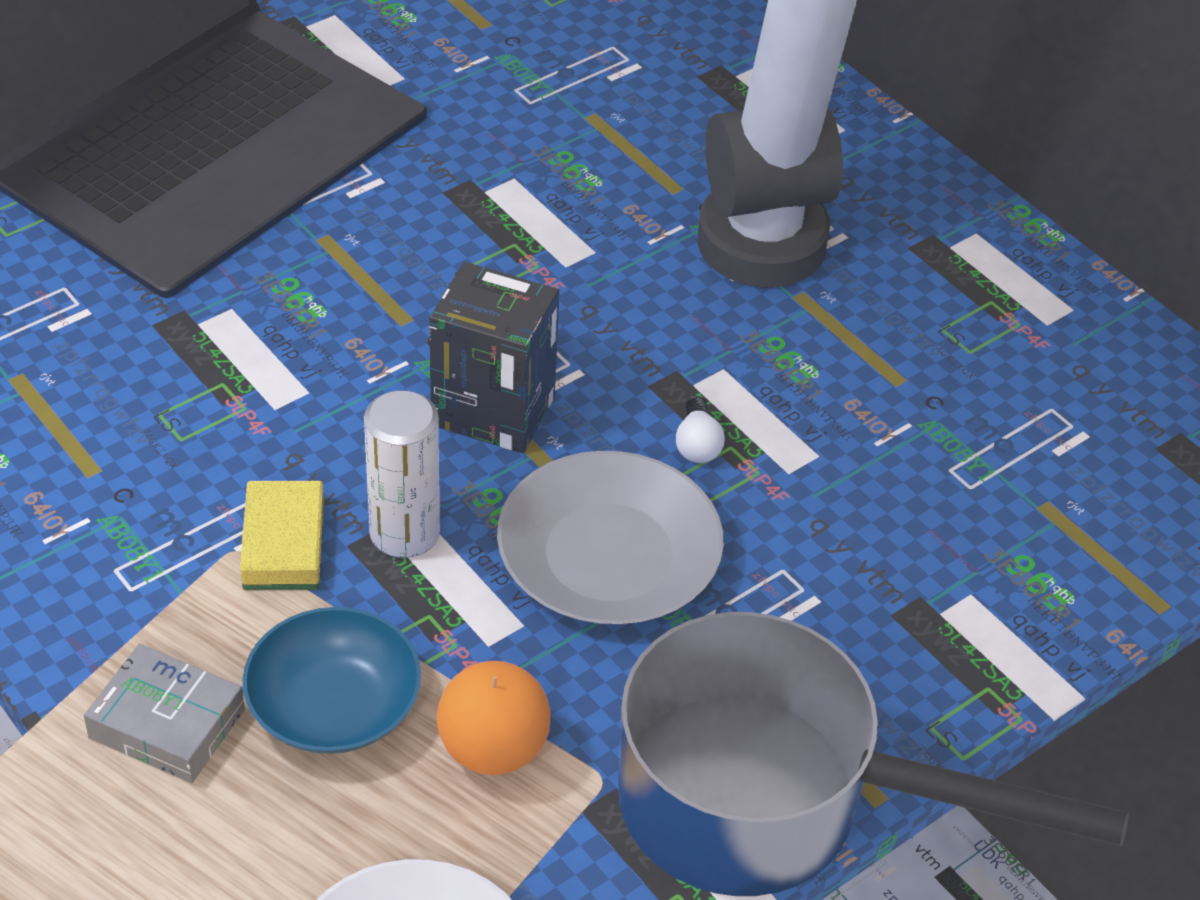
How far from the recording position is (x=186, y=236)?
1.86 metres

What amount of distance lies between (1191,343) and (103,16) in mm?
998

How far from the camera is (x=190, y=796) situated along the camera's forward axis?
1.49 metres

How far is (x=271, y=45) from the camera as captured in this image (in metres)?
2.04

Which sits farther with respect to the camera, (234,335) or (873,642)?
(234,335)

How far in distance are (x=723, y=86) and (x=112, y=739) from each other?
89.0cm

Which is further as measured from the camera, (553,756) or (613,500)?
(613,500)

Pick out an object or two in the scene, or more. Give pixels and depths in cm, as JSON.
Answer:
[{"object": "can", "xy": [402, 473], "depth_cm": 156.9}, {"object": "box", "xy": [493, 356], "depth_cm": 165.3}]

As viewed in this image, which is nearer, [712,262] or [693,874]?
[693,874]

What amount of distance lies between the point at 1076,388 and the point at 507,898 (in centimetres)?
68.2

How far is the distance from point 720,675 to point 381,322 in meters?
0.46

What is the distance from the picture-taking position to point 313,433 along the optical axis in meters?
1.73

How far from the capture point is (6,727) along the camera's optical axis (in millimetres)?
2522

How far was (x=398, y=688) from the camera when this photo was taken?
1.55 meters

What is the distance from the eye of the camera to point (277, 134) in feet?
6.41

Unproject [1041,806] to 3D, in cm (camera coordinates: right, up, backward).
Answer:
(28.0, -22.6, -138.3)

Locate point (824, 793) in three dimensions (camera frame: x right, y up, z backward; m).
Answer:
(0.156, -0.239, -1.514)

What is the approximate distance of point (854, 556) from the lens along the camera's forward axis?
166.6 centimetres
